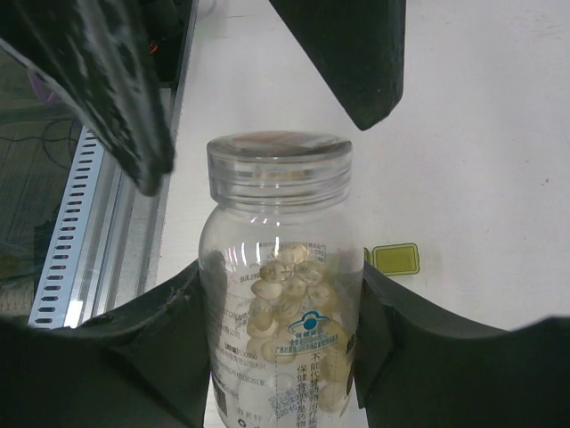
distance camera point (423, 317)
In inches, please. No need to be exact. I'd say 3 inches.
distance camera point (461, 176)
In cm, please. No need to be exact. Close to 37 centimetres.
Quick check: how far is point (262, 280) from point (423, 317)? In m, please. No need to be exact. I'd say 0.04 metres.
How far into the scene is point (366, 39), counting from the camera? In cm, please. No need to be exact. It's about 10 centimetres away.
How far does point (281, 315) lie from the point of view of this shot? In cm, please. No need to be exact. The depth is 9 centimetres.
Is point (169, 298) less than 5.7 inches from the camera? Yes
